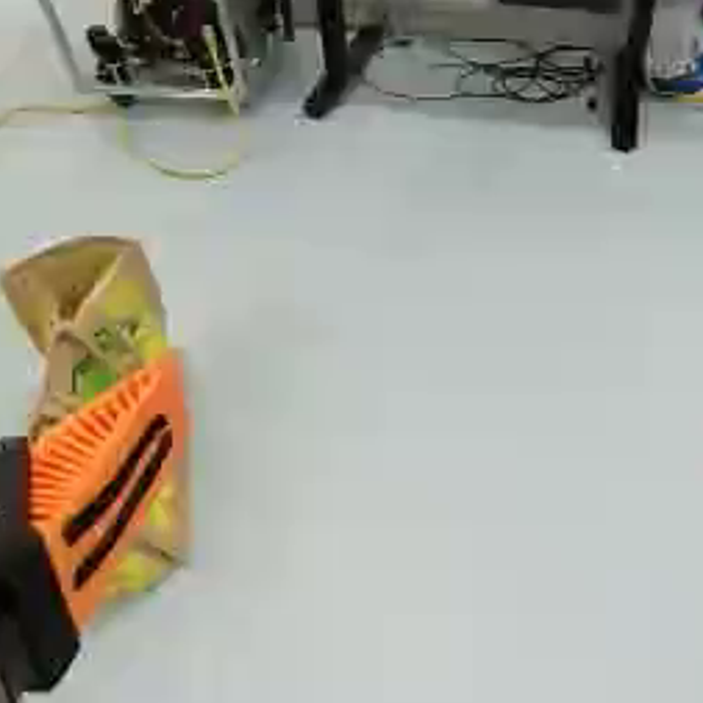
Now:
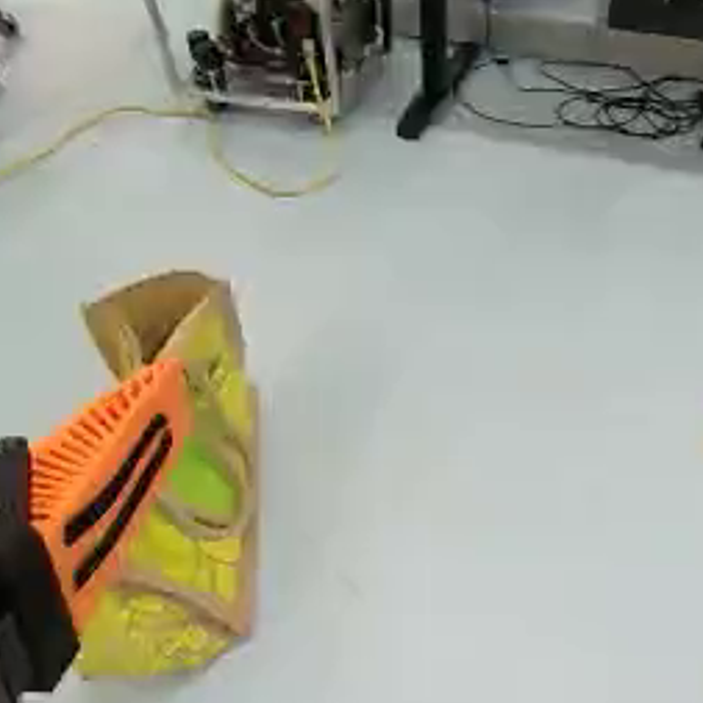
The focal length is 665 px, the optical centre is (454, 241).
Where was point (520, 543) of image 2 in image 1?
[434, 457]
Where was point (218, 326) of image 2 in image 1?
[135, 285]
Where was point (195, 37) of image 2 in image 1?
[94, 33]
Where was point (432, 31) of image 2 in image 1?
[328, 15]
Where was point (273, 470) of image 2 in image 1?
[201, 422]
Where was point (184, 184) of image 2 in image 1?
[95, 176]
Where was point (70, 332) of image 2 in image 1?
out of view
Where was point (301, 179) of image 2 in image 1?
[212, 162]
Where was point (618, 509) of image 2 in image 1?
[520, 420]
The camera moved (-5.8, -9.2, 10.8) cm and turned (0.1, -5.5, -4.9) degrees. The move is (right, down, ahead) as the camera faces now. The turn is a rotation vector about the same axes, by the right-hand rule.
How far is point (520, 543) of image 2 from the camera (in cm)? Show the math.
Match in image 1: (434, 457)
Lens distortion: small
With the camera's turn undone = (434, 457) rotated by (-0.1, 5.5, 4.9) degrees = (479, 459)
Disparity in y = 459 − 543 = -84 px
Pixels from centre = 459 − 241 = 218 px
Depth = (focal length × move down − pixels from centre × move ahead) / disparity = (665 × (-9.2) − 218 × 10.8) / (-84) = (-6118 − 2354.4) / (-84) = -8472.4 / (-84) = 100.9 cm
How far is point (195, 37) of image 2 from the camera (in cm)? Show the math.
Match in image 1: (94, 33)
Lens distortion: small
With the camera's turn undone = (94, 33) rotated by (-0.1, 5.5, 4.9) degrees = (191, 17)
Disparity in y = 17 − 37 = -20 px
Pixels from centre = 17 − 241 = -224 px
Depth = (focal length × move down − pixels from centre × move ahead) / disparity = (665 × (-9.2) − (-224) × 10.8) / (-20) = (-6118 − (-2419.2)) / (-20) = -3698.8 / (-20) = 184.9 cm
